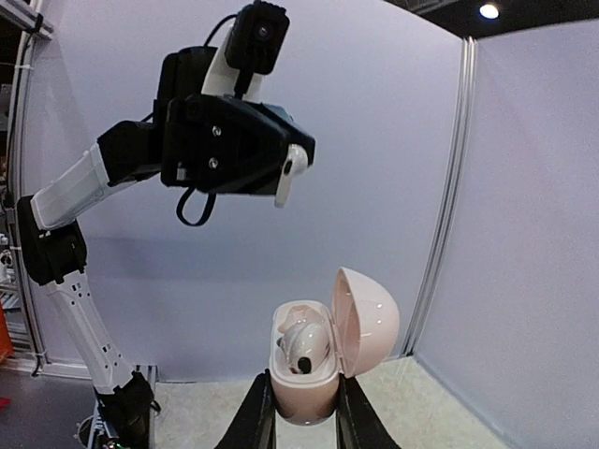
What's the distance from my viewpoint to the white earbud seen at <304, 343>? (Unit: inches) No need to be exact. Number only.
3
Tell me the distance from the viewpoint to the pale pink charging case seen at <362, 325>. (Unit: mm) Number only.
78
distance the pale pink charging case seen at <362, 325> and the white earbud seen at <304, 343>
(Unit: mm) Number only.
17
